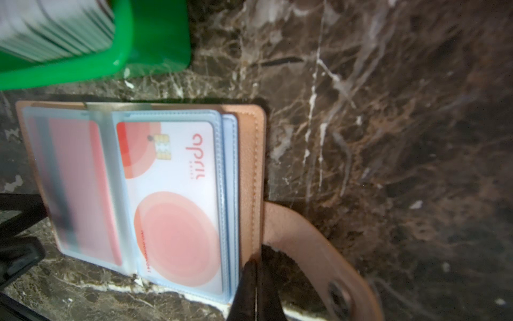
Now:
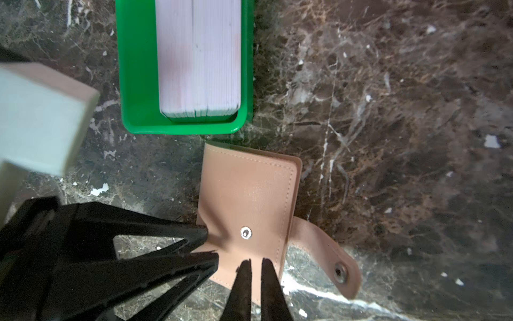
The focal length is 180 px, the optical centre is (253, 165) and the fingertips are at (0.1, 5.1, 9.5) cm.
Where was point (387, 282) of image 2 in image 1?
[405, 309]
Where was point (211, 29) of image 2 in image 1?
out of view
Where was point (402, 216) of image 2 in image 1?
[440, 214]
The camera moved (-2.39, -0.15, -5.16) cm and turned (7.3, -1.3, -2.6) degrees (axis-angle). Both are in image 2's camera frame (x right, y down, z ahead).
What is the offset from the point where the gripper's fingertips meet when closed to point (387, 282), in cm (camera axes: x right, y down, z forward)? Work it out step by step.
Same point in image 1: (405, 309)
Lens distortion: small
Without the rotation = (405, 309) rotated by (-7.3, 1.3, 2.6) degrees = (424, 363)
Disparity in y = 363 - 282 = 81 px
Pixels from centre = 363 - 165 = 198 px
Depth = (focal length · move down - pixels from centre · move ahead) / disparity = (180 · (-0.15) - 198 · (-5.16)) / 81 = (-27 - (-1021.68)) / 81 = 994.68 / 81 = 12.3 cm
Right of the camera ≈ 9.1 cm
Down from the camera ≈ 7.5 cm
Offset = (right, down, depth) - fingertips = (9.1, 7.5, 12.3) - (0.1, 5.1, 9.5) = (9.0, 2.4, 2.8) cm
Between the fingers? no
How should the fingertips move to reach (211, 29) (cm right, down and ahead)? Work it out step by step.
Same point in image 1: out of view, so can't triangulate
Depth by eye ≈ 9.7 cm
Right of the camera ≈ -2.3 cm
Down from the camera ≈ -6.8 cm
Offset = (right, down, depth) - fingertips = (-2.3, -6.8, 9.7) - (0.1, 5.1, 9.5) = (-2.4, -11.9, 0.2) cm
Between the fingers? no
